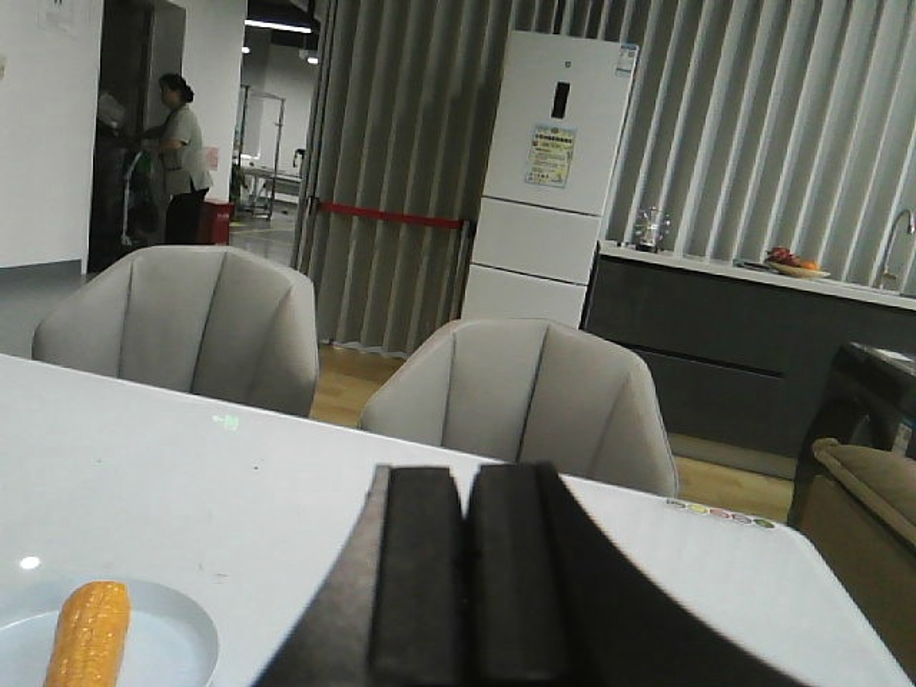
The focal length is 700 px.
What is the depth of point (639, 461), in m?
0.991
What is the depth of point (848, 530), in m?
1.455
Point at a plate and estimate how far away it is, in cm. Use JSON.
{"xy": [173, 644], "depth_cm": 52.3}
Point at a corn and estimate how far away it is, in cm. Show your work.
Position in the image: (93, 619)
Endpoints: (57, 629), (124, 643)
Apparent span = √((124 - 57)² + (643 - 629)²) = 68 px
True span ≈ 4.3 cm
Depth = focal length × true span / apparent span = 700 × 4.3 / 68 = 44.3 cm
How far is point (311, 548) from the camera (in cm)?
67.7
